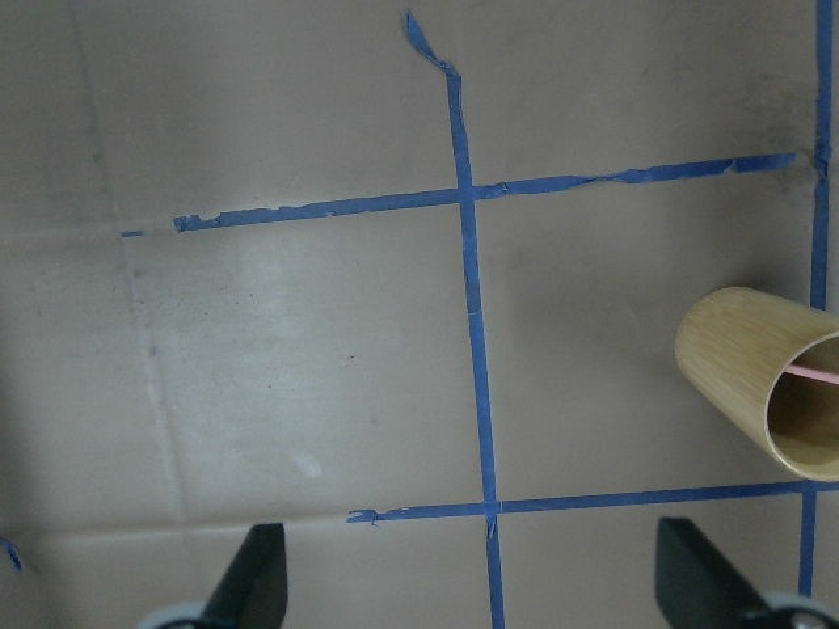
gap fingertips the pale-pink chopstick: 28 centimeters
